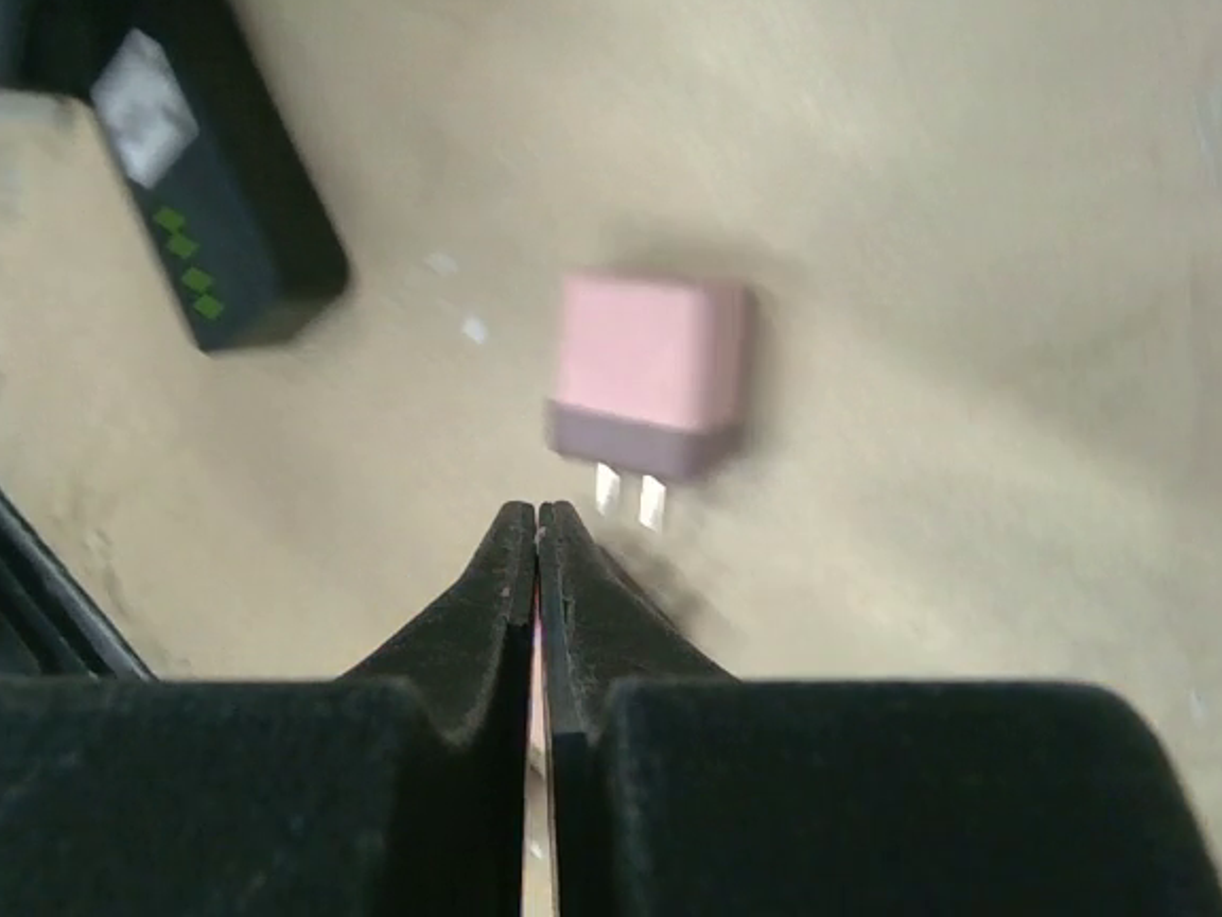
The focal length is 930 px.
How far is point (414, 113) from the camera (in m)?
0.27
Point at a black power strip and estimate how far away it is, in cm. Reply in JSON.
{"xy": [249, 217], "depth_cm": 26.9}
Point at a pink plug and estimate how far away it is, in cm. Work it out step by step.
Pixel: (652, 376)
Endpoints: (553, 394), (744, 409)
Span in pixels = √((744 − 553)² + (409 − 394)²) = 192 px
True span ≈ 4.6 cm
Distance from the camera = focal length × true span ÷ span in pixels = 930 × 4.6 ÷ 192 = 22.3 cm
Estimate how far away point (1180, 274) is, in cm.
17.2
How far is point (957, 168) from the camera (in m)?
0.19
